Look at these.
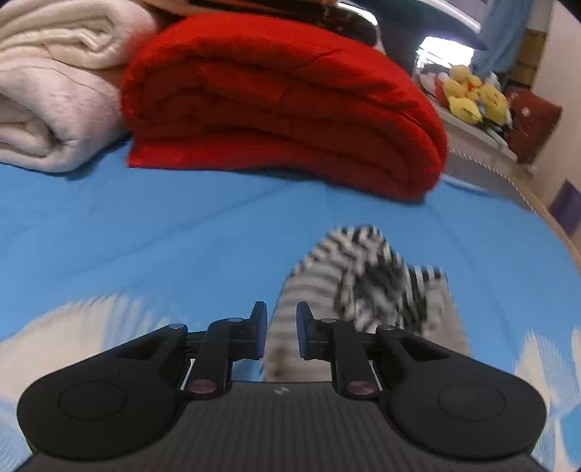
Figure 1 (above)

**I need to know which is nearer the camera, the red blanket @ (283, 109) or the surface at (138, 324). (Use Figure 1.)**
The surface at (138, 324)

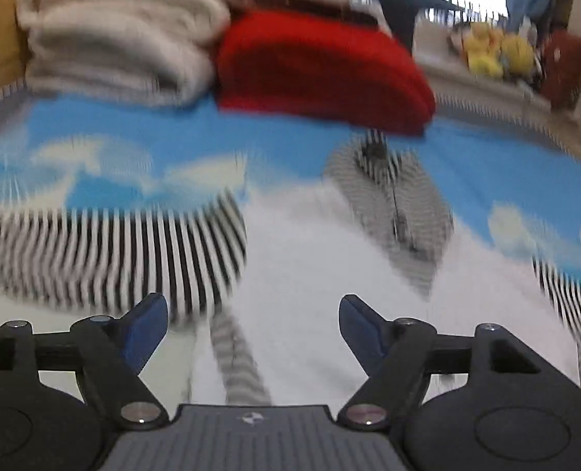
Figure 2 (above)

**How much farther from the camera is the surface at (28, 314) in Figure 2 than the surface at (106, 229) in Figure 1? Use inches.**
3.1 inches

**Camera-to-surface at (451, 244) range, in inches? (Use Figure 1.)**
16.1 inches

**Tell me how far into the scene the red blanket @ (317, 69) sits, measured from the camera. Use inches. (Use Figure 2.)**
33.3 inches

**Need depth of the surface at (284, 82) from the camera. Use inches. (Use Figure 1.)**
11.8 inches

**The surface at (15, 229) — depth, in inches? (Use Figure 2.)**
17.6 inches

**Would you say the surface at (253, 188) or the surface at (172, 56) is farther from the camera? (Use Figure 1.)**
The surface at (253, 188)

